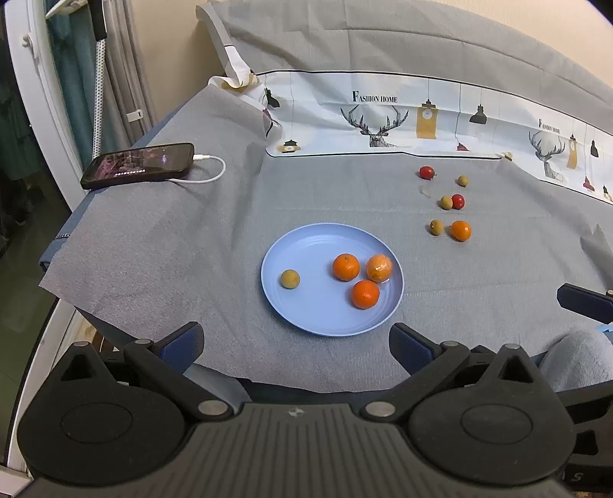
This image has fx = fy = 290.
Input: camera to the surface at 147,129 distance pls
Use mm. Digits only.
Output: 794
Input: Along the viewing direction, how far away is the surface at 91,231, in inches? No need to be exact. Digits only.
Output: 10
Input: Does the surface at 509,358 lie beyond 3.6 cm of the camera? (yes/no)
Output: yes
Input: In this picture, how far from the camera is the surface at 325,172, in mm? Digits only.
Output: 602
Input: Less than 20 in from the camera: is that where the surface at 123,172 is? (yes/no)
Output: yes
